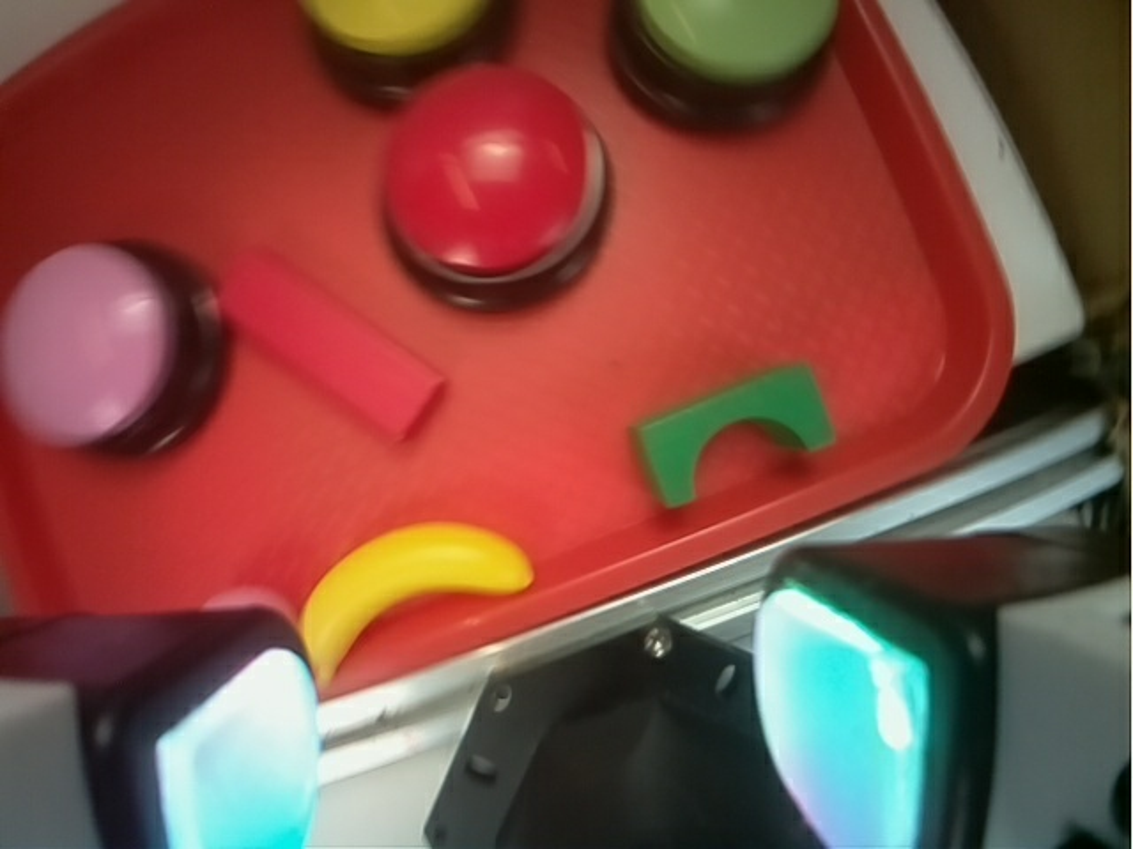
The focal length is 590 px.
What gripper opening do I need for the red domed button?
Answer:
Somewhere near 8 cm.
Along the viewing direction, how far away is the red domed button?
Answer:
Roughly 19 cm.
